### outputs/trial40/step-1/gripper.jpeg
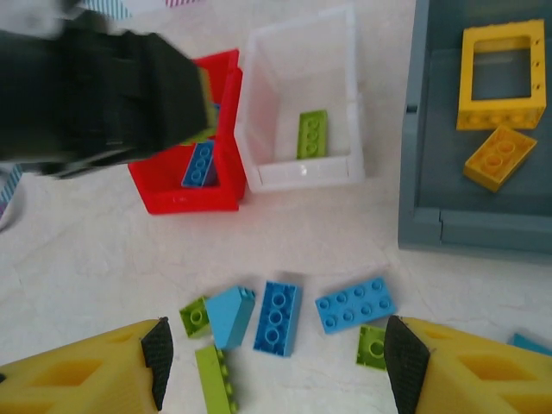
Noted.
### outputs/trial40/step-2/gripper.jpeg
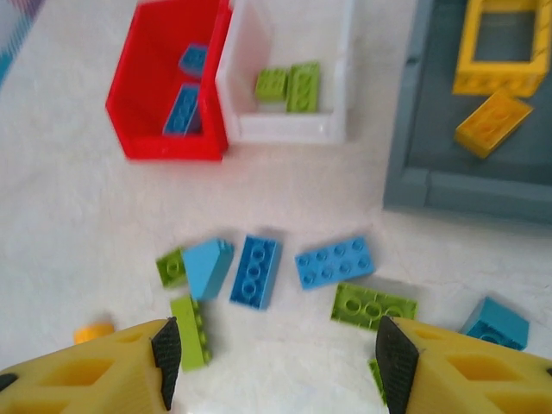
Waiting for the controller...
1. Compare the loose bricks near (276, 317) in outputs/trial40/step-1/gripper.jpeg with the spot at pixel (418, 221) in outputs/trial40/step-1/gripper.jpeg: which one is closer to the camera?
The spot at pixel (418, 221) in outputs/trial40/step-1/gripper.jpeg.
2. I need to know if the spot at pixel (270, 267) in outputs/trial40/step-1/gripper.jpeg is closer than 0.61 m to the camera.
Yes.
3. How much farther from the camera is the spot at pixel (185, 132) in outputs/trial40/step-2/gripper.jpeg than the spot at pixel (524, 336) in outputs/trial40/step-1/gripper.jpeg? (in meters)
0.120 m.
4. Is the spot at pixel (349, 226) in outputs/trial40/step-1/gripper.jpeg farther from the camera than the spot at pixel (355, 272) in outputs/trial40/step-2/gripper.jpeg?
Yes.
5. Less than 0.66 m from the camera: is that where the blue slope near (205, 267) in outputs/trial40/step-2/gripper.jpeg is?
Yes.
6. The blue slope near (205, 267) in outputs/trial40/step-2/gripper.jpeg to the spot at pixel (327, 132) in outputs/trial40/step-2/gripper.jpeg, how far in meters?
0.167 m.
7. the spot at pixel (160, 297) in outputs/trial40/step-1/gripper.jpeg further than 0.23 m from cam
Yes.
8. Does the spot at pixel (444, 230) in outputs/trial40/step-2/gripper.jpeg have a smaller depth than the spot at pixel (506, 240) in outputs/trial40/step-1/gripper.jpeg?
No.
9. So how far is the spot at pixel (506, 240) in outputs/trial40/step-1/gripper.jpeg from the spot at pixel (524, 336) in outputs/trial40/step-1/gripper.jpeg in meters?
0.081 m.
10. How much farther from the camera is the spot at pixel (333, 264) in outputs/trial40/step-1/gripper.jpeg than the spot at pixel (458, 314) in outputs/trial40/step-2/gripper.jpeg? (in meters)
0.062 m.
